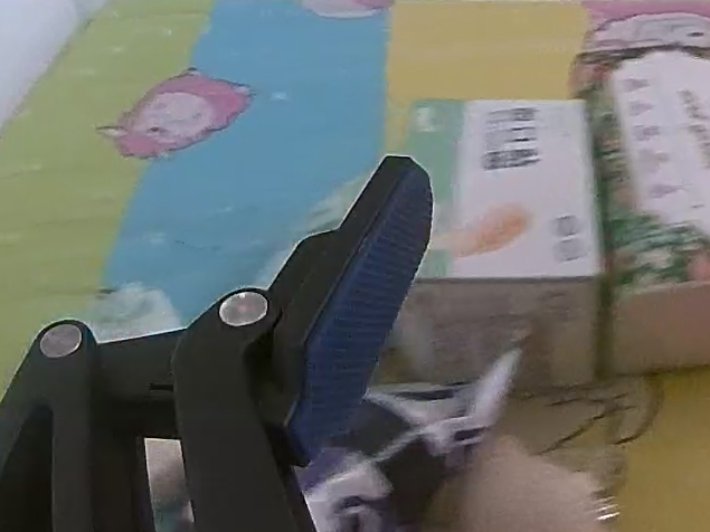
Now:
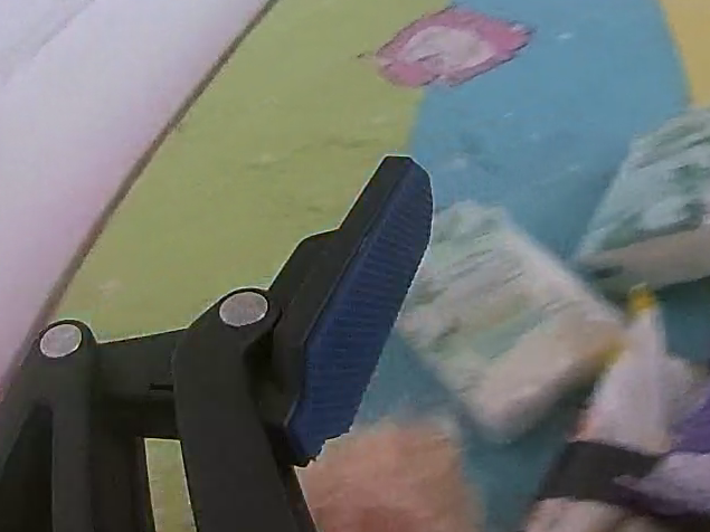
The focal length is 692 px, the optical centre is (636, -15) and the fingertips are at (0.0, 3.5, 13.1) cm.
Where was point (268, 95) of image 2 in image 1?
[24, 173]
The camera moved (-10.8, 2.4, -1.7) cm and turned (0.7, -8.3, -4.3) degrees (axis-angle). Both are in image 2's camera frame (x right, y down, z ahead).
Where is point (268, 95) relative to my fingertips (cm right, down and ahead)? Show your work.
Match in image 1: (24, 173)
Lens distortion: too large to triangulate
Estimated depth: about 30.2 cm
Right of the camera: about -18.0 cm
Down from the camera: about 5.4 cm
Offset = (right, down, depth) - fingertips = (-18.0, 5.4, 30.2) - (0.0, 3.5, 13.1) = (-18.0, 1.9, 17.1) cm
Between the fingers? no
